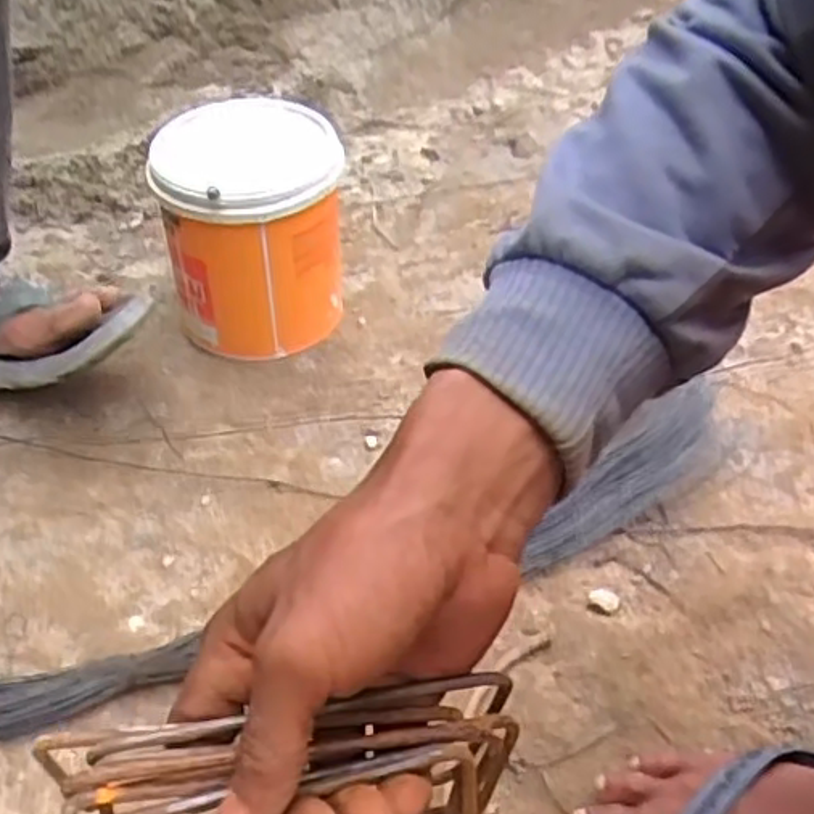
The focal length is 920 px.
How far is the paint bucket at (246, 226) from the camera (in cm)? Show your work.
Endpoints: (245, 96), (245, 360)
True size ≈ 23.2 cm
Size in pixels = 360 - 96 = 264 px
Depth = focal length · true size / size in pixels = 920 · 23.2 / 264 = 80.8 cm
